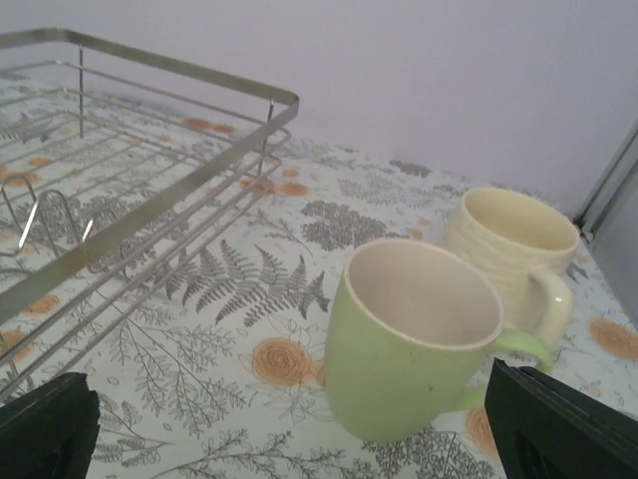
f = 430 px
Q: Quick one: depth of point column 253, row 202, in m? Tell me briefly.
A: Depth: 0.448 meters.
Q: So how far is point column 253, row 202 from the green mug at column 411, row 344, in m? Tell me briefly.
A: approx 0.294 meters
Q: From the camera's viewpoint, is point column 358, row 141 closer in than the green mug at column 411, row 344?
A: No
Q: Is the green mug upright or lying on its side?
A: Upright
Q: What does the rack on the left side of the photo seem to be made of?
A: It seems to be made of shiny metal wire and flat metal strips.
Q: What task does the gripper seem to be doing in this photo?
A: It seems to be reaching towards the green mug, perhaps to pick it up.
